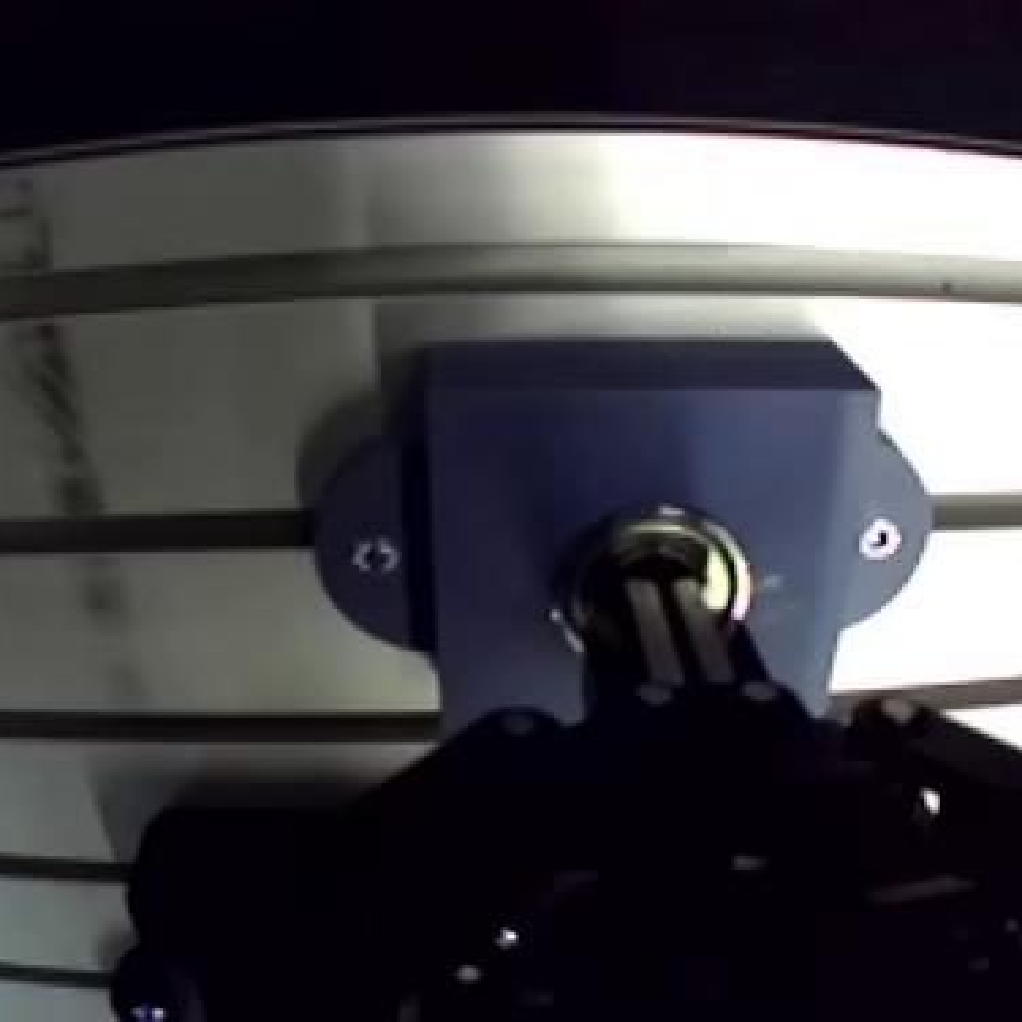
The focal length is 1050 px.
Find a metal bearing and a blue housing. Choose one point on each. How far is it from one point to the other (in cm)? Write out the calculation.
Metal bearing: at (631, 544), depth ≈ 17.0 cm
Blue housing: at (523, 463), depth ≈ 16.6 cm
Offset in the image plane ≈ 2.2 cm
Depth offset = 17.0 - 16.6 = 0.4 cm
Straight-line distance = sqrt(offset in the image plane^2 + depth offset^2) = sqrt(2.2^2 + 0.4^2) = 2.2 cm
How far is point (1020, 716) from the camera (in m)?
0.23
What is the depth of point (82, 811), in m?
0.24
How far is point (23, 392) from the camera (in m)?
0.18
